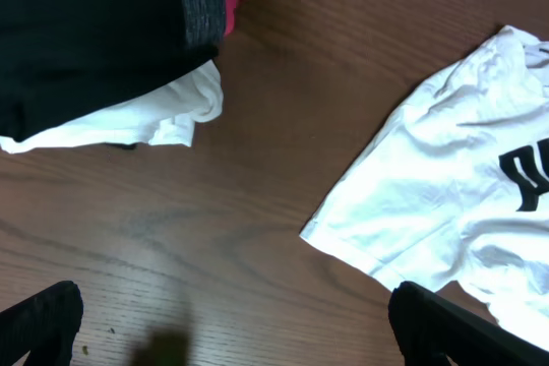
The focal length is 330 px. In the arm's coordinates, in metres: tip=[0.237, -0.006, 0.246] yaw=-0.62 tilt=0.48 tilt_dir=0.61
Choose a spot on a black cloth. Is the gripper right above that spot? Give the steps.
Black cloth: pixel (24, 64)
Where the gripper would land: (195, 212)
Gap right in the image ≈ -0.118 m
Gap up in the image ≈ 0.111 m
Image right, in the arm's axes = (cos(yaw), sin(yaw)) = (cos(-0.62), sin(-0.62)) = (0.814, -0.581)
Image up, in the arm's axes = (-sin(yaw), cos(yaw)) = (0.581, 0.814)
Move = gap right × image right + gap up × image up = -0.118 × (0.814, -0.581) + 0.111 × (0.581, 0.814) = (-0.032, 0.159) m
New position = tip + move = (0.237, -0.006) + (-0.032, 0.159) = (0.205, 0.153) m
Distance to move = √((-0.032)² + 0.159²) = 0.162 m
Lined up (within 0.02 m)? 0.162 ≥ 0.02, so no
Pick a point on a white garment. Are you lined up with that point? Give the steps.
White garment: pixel (420, 220)
Where the gripper would land: (195, 212)
Gap right in the image ≈ 0.264 m
Gap up in the image ≈ -0.010 m
Image right, in the arm's axes = (cos(yaw), sin(yaw)) = (cos(-0.62), sin(-0.62)) = (0.814, -0.581)
Image up, in the arm's axes = (-sin(yaw), cos(yaw)) = (0.581, 0.814)
Move = gap right × image right + gap up × image up = 0.264 × (0.814, -0.581) + (-0.010) × (0.581, 0.814) = (0.209, -0.162) m
New position = tip + move = (0.237, -0.006) + (0.209, -0.162) = (0.446, -0.168) m
Distance to move = √(0.209² + (-0.162)²) = 0.264 m
Lined up (within 0.02 m)? 0.264 ≥ 0.02, so no
